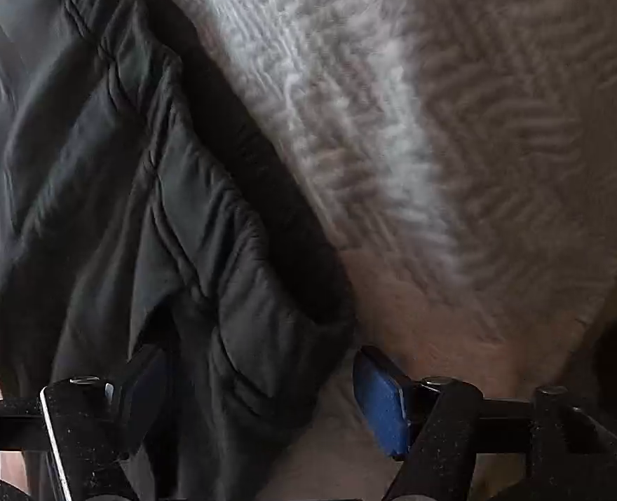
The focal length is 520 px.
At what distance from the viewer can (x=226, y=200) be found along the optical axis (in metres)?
0.153

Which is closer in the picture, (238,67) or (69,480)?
(69,480)

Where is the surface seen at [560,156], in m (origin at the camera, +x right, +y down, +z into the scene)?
(0.063, -0.023, 0.117)

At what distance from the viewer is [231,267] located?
147mm

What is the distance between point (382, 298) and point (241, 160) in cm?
6.3

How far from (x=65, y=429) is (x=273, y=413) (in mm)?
74

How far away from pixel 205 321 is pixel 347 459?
0.197 ft

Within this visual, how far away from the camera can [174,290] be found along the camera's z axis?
0.162m

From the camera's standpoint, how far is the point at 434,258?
138 mm

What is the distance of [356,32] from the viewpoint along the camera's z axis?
12.7 centimetres

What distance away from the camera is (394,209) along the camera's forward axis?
0.140 metres

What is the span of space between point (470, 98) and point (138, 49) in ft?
0.446

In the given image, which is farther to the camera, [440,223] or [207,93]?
[207,93]

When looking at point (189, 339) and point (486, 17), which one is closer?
point (486, 17)

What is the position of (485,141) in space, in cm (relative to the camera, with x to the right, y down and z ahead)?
(4.4, -2.6, 12.1)

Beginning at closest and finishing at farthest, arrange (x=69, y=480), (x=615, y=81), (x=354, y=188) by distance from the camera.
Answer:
1. (x=69, y=480)
2. (x=615, y=81)
3. (x=354, y=188)

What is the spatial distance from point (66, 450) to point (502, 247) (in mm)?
111

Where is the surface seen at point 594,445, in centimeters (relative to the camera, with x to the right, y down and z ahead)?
(4.9, 3.4, 7.5)

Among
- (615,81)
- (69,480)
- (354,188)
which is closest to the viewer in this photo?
(69,480)

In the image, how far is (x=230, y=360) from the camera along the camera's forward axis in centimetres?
14.3

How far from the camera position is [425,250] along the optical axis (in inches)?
5.47

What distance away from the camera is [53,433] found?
0.072 metres
